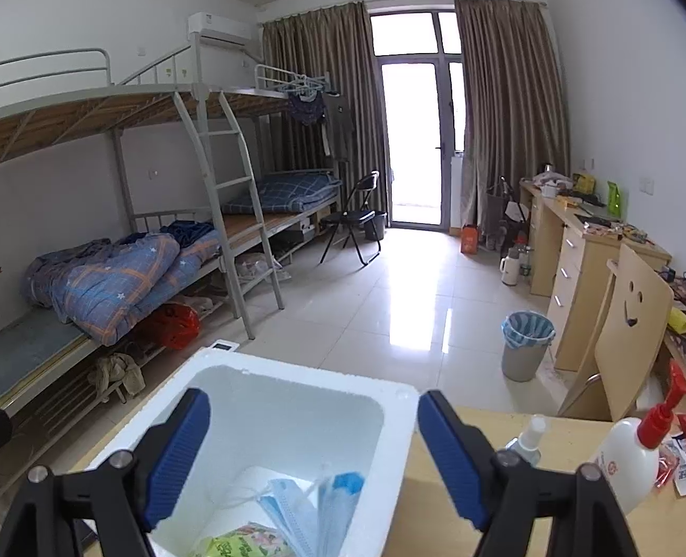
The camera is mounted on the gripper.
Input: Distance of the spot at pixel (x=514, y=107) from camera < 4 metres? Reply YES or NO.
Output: YES
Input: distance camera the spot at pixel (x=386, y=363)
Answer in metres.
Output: 1.566 metres
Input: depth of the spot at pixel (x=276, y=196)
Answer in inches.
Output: 118.0 inches
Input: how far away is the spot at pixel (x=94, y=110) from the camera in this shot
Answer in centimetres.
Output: 107.1 centimetres
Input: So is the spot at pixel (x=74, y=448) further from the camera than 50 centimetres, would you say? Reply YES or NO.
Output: YES
